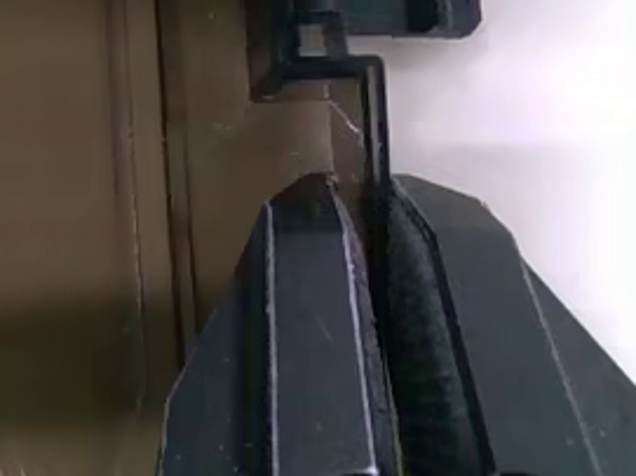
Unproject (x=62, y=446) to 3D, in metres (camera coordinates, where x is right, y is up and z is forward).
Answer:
(-0.026, -0.021, 0.095)

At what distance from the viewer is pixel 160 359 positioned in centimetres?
9.9

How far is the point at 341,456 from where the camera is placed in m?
0.063

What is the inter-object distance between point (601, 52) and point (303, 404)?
77mm

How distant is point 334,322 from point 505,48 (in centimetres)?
6.0

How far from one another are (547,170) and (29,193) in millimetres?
63

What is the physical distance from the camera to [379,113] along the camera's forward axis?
10.2 cm

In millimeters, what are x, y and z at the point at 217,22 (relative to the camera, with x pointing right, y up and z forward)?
(-12, 25, 104)

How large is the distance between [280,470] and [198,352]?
1.4 cm

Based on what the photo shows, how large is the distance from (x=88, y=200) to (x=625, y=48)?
72mm

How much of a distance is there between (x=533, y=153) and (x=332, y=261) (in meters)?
0.047

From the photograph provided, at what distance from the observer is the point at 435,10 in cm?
10.1

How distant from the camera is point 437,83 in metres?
0.116

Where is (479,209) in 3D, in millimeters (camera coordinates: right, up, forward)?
(15, 3, 87)

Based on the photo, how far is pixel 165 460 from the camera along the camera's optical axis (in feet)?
0.208

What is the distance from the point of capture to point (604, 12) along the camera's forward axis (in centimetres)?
12.3

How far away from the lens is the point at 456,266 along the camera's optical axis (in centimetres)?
7.7

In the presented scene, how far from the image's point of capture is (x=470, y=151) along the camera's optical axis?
11.7 cm
